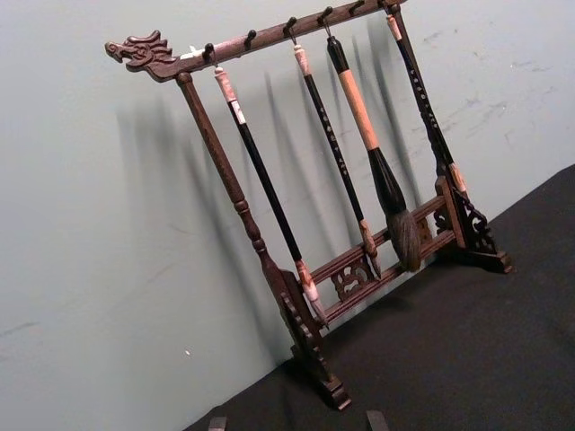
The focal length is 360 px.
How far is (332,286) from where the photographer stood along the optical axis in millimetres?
382

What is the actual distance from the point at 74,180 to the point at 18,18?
0.136 metres

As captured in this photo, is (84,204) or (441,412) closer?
(441,412)

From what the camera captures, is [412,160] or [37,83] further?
[412,160]

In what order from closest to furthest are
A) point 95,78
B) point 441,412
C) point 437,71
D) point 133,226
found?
point 441,412, point 95,78, point 133,226, point 437,71

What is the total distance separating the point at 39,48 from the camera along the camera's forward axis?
0.970ft

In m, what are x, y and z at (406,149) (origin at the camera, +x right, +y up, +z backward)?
(0.143, 0.074, -0.429)

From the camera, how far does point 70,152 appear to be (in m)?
0.320

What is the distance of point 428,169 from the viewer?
444 mm

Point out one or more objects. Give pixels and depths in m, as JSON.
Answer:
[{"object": "tall dark wooden rack", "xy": [289, 289], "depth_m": 0.300}]

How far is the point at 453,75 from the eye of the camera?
1.401ft

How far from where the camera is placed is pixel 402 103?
41.4 cm

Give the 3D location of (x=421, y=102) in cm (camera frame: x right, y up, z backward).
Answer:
(13.5, 11.0, -35.9)

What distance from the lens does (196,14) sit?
0.331 metres

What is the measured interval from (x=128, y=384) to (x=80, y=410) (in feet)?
0.175

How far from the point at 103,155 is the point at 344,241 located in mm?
274

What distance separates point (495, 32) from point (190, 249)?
44.8cm

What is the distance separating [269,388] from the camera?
0.348 metres
